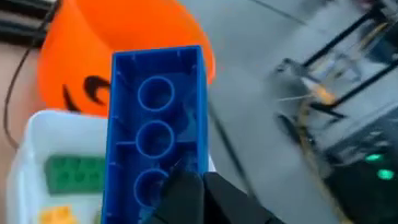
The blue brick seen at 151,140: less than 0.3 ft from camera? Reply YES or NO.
NO
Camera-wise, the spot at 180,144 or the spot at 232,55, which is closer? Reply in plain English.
I'd say the spot at 180,144.
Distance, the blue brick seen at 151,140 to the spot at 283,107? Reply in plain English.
It comes to 9.8 ft.
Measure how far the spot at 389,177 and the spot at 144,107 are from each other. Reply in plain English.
9.3 ft
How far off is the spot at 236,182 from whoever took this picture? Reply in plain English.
Approximately 6.7 ft.
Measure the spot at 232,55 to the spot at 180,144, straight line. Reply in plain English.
Close to 9.6 ft.
